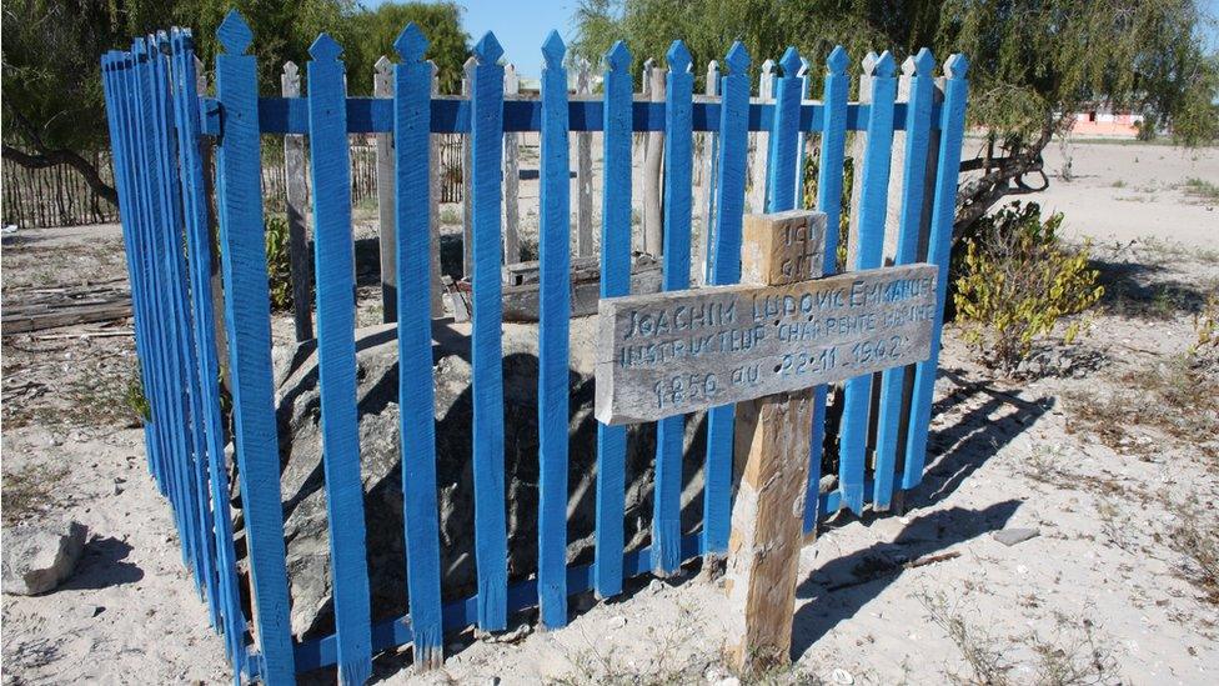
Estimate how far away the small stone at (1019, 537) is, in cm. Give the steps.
Opposite edges: (993, 539), (1040, 532)
Actual span: about 22.1 cm
Span in pixels = sqrt((1040 - 993)^2 + (539 - 532)^2) = 48 px
Focal length: about 940 px
Depth = focal length * actual span / span in pixels = 940 * 22.1 / 48 = 432.8 cm
